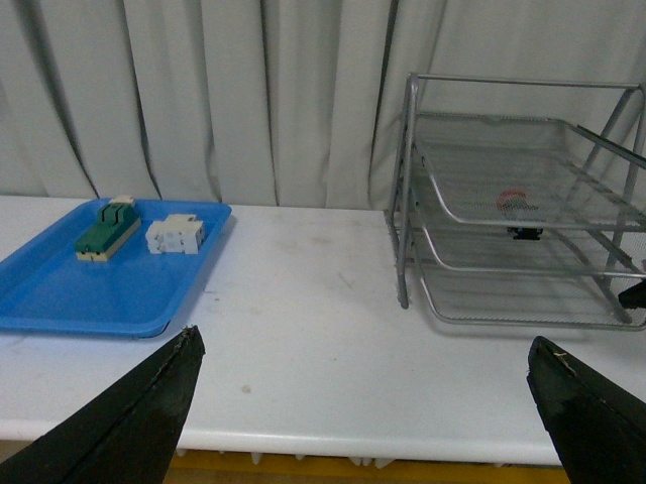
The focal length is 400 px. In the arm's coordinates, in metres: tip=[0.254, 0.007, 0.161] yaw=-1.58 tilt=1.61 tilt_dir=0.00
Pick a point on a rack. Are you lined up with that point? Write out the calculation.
Rack: pixel (408, 182)
Spot straight below the gripper: below the picture
Gap right in the picture ~ 0.099 m
Gap up in the picture ~ 0.396 m
Picture right, in the arm's axes = (cos(yaw), sin(yaw)) = (cos(-1.58), sin(-1.58)) = (-0.009, -1.000)
Picture up, in the arm's axes = (-sin(yaw), cos(yaw)) = (1.000, -0.009)
Move = gap right * picture right + gap up * picture up = 0.099 * (-0.009, -1.000) + 0.396 * (1.000, -0.009) = (0.395, -0.103) m
New position = tip + move = (0.254, 0.007) + (0.395, -0.103) = (0.649, -0.096) m
Distance to move = sqrt(0.395**2 + (-0.103)**2) = 0.408 m
Lined up (within 0.02 m)? 0.408 >= 0.02, so no
